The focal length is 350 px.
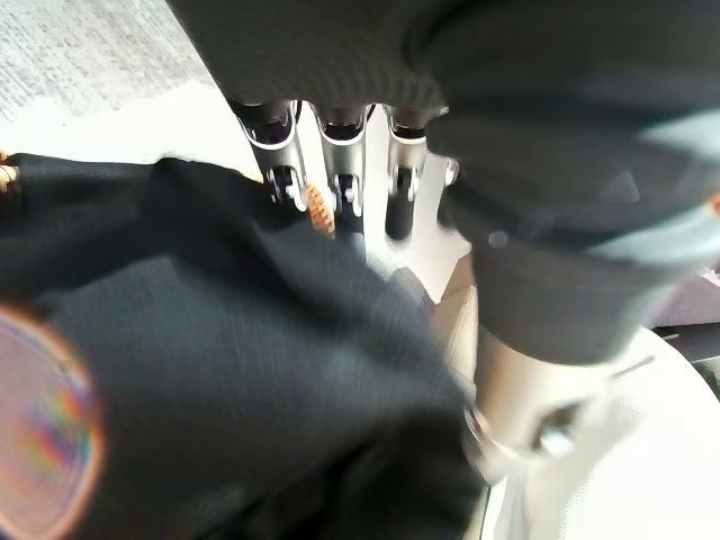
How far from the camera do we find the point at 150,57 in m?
0.57

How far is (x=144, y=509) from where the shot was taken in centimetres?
13.2

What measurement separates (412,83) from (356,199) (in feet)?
0.30

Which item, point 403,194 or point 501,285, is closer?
point 501,285

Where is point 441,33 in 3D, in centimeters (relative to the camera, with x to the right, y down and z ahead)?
(1.0, -3.6, 5.0)

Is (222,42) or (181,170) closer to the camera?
(222,42)

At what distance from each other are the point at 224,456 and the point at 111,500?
4.5 centimetres

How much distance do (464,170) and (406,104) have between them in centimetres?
2.4

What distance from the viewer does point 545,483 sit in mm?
349

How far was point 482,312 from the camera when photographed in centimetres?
8.2

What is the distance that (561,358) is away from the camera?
0.249 ft

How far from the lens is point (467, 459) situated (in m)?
0.12

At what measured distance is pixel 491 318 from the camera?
3.07 inches

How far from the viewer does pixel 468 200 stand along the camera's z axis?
62mm

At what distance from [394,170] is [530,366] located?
0.302 feet

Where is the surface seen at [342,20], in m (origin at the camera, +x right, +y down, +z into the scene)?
(-0.005, -0.047, 0.062)

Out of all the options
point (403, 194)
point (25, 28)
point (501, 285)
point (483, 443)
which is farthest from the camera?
point (25, 28)
